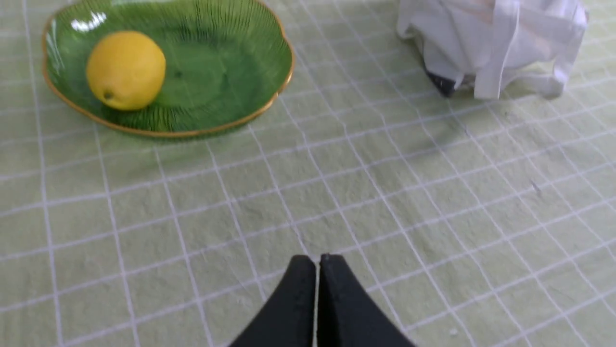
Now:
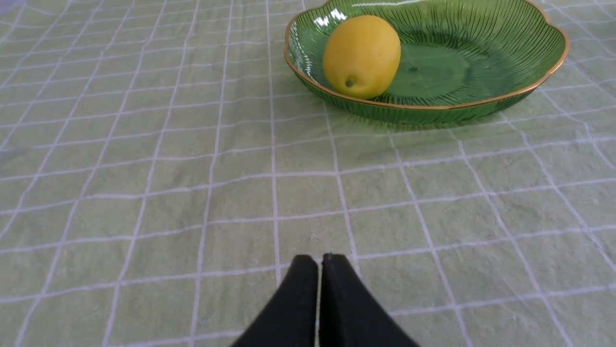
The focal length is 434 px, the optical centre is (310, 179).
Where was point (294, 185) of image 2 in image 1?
[66, 211]
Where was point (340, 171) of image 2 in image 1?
[110, 192]
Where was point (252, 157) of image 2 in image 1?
[21, 184]
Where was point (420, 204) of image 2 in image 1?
[179, 217]
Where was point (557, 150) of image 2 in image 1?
[283, 156]
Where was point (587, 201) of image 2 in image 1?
[297, 199]
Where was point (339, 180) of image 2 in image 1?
[109, 202]
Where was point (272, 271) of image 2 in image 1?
[51, 299]
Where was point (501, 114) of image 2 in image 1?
[247, 124]
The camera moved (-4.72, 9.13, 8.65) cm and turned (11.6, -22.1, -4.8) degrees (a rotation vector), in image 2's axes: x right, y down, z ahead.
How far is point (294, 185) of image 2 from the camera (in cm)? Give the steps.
Same point in image 1: (66, 211)
Lens distortion: small
Without the rotation = (66, 211) rotated by (-11.6, 22.1, 4.8) degrees = (246, 281)
Shift in y = 281 - 185 = 96 px
Pixels from centre = 281 - 179 = 102 px
Depth = (focal length * move down - pixels from centre * move ahead) / shift = (434 * 9.13 - 102 * 8.65) / 96 = (3962.42 - 882.3) / 96 = 3080.12 / 96 = 32.1 cm
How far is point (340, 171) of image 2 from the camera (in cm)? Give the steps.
Same point in image 1: (110, 192)
Lens distortion: small
Without the rotation = (110, 192) rotated by (-11.6, 22.1, 4.8) degrees = (284, 268)
Shift in y = 268 - 171 = 97 px
Pixels from centre = 268 - 179 = 89 px
Depth = (focal length * move down - pixels from centre * move ahead) / shift = (434 * 9.13 - 89 * 8.65) / 97 = (3962.42 - 769.85) / 97 = 3192.57 / 97 = 32.9 cm
